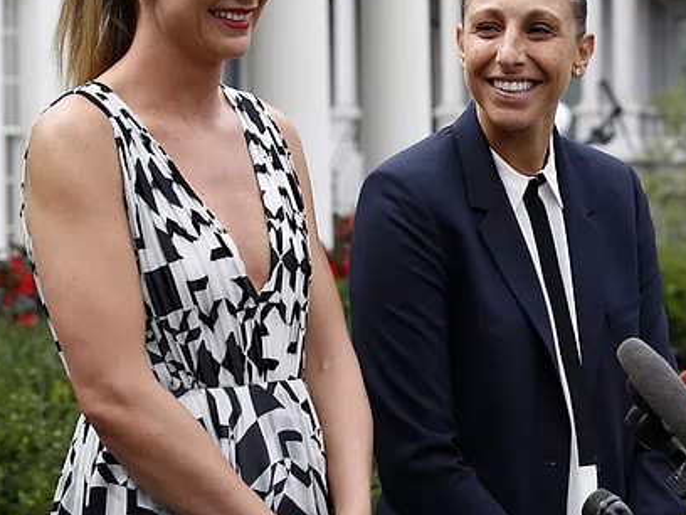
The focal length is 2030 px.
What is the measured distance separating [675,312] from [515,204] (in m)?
16.6

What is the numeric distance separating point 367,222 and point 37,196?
31.9 inches

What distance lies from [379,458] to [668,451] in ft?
3.00

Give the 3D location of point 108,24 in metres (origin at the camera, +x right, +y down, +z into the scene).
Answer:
(-0.40, -0.39, 3.42)

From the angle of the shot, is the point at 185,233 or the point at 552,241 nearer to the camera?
the point at 185,233

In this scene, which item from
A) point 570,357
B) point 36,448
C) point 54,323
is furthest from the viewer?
point 36,448

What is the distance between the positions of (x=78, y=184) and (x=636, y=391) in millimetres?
913

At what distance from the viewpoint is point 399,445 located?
364cm

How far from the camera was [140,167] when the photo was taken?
3214 mm

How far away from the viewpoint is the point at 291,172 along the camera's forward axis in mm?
3481

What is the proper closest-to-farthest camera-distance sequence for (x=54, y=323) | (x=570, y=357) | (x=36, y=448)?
(x=54, y=323) → (x=570, y=357) → (x=36, y=448)

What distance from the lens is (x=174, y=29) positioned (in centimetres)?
326

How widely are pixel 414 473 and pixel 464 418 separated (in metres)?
0.18

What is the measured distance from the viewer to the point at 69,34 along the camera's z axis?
3.46 m

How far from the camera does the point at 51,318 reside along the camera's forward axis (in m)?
3.15

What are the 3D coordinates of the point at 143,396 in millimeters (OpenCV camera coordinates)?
(-302, 210, 3076)

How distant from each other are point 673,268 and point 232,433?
17866mm

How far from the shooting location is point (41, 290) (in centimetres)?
318

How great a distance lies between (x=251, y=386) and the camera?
328 cm

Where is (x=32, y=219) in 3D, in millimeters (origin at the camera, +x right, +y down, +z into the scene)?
(-485, -59, 3165)

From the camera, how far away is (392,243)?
12.2 ft

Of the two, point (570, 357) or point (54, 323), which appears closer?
point (54, 323)
